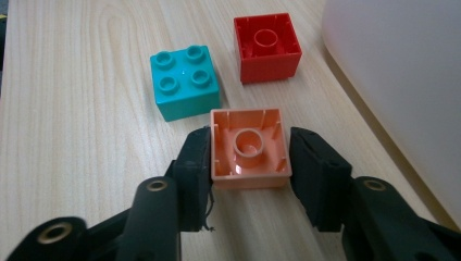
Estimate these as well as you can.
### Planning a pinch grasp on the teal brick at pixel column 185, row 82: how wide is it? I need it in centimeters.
3.2 centimeters

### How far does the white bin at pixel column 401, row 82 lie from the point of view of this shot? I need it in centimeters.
9.5 centimeters

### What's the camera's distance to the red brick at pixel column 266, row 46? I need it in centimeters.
12.4 centimeters

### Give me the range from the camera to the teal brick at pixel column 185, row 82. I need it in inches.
4.6 inches

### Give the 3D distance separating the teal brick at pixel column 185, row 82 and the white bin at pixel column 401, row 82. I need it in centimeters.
9.5 centimeters

